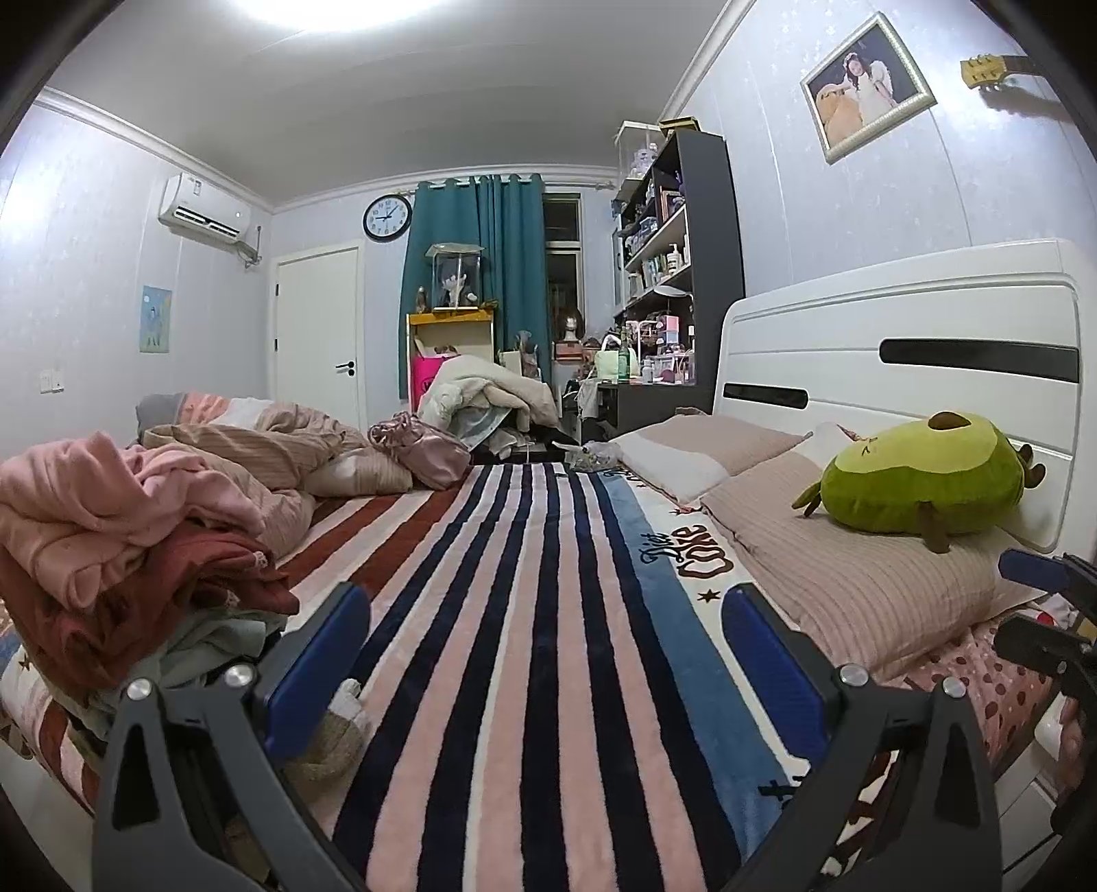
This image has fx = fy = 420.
What is the longest measurement of the pink satin bag @ x=432, y=453? Answer in cm.
Answer: 27.2
Ignore everything else; how wide is the pink satin bag @ x=432, y=453? Answer in cm.
Answer: 13.8
Which one is closer up, the white headboard @ x=840, y=326 or the pink satin bag @ x=432, y=453?
Answer: white headboard
